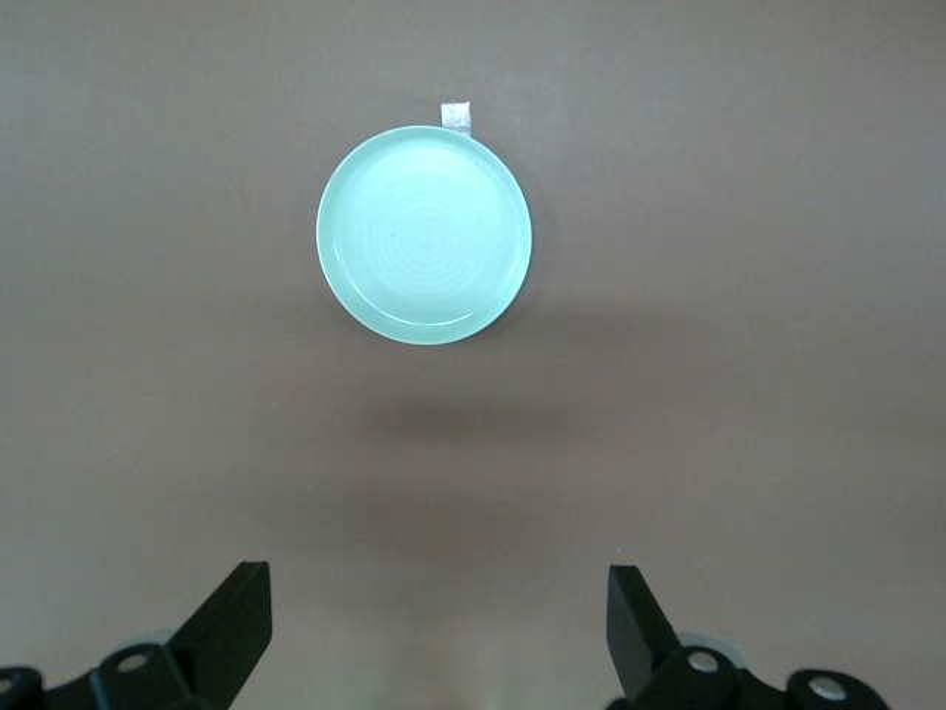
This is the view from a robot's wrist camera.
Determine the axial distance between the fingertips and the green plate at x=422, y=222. 35.1 centimeters
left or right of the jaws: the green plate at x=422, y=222 Left
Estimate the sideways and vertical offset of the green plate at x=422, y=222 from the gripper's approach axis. Left: 3.9 centimeters, then up: 15.3 centimeters
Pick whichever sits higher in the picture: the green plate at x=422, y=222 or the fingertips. The green plate at x=422, y=222
